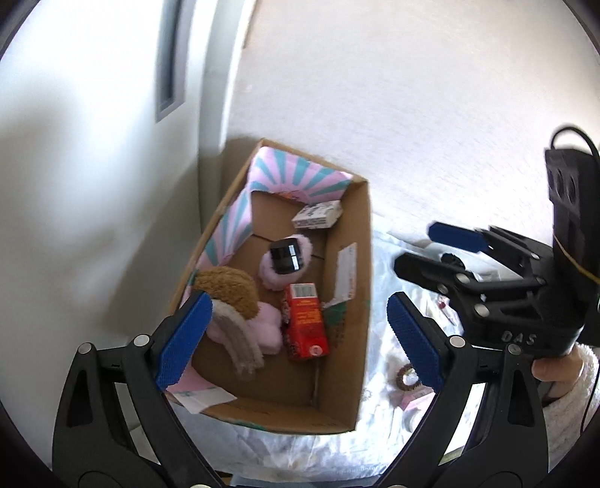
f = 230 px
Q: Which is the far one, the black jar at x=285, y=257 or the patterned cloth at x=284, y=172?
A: the patterned cloth
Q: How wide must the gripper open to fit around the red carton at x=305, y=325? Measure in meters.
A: 0.042 m
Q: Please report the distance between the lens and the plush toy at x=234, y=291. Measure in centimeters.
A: 20.9 cm
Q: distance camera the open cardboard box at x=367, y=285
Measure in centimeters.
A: 23.9 cm
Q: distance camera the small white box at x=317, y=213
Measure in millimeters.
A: 345 mm
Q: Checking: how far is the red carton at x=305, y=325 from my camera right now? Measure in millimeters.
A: 249 mm
